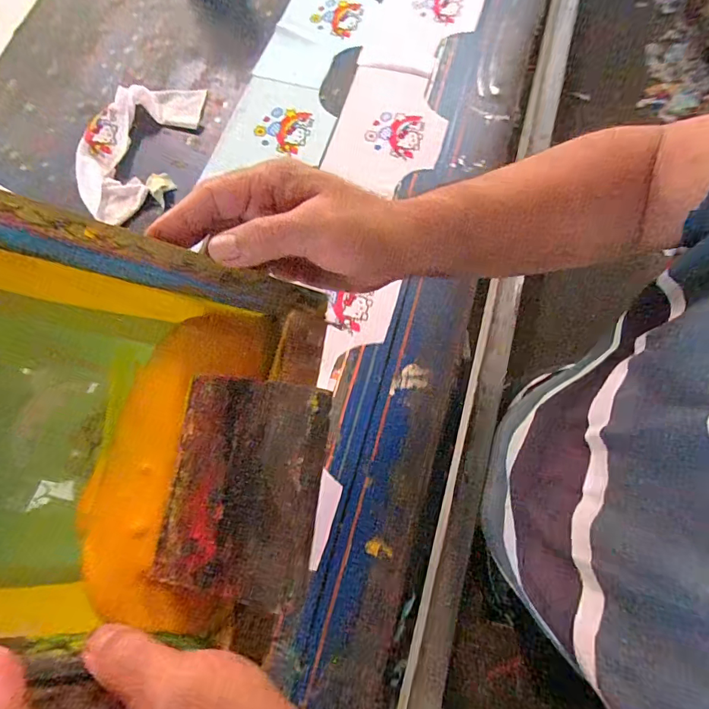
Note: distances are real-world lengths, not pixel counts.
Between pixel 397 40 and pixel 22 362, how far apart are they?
2.325 feet

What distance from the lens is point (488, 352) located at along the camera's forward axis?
488 mm

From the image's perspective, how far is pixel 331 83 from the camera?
634 mm

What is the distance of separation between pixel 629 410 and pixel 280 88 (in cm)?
63.4

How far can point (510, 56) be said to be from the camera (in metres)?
0.67

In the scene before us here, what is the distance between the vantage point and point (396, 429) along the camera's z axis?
0.50 meters

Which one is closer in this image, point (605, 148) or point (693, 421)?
point (693, 421)

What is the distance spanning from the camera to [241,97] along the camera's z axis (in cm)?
64.3

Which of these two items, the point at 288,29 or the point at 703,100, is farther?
the point at 703,100

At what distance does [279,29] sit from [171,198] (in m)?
0.34

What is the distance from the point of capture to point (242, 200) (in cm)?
26.0

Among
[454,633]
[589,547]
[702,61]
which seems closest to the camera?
[589,547]

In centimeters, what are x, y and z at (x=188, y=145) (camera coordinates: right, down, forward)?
(-24.1, -30.4, 62.8)

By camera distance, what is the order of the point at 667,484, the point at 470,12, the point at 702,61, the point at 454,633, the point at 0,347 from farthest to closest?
the point at 702,61, the point at 470,12, the point at 454,633, the point at 667,484, the point at 0,347

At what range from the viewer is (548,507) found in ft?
1.14

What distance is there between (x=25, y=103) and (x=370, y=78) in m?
0.53

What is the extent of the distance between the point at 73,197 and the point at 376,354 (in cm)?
47.4

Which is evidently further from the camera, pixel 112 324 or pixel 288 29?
pixel 288 29

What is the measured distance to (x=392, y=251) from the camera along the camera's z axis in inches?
11.47

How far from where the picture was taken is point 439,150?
0.61 metres

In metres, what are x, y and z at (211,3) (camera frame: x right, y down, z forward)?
(-0.235, -0.576, 0.709)

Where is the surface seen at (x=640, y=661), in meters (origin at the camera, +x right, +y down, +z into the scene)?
(0.164, 0.176, 0.247)

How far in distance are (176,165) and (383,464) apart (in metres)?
0.51
